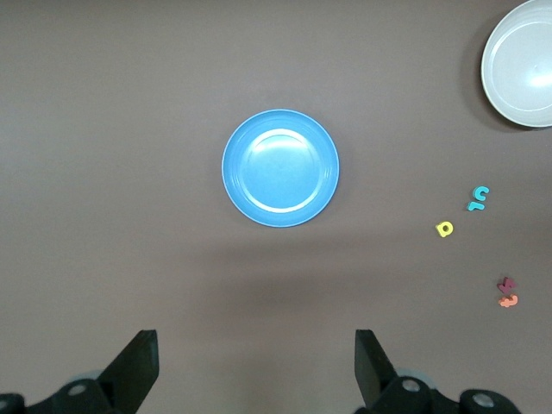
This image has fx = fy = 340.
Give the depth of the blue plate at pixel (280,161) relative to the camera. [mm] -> 581 millimetres
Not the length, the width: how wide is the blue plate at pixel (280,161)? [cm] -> 19.6 centimetres
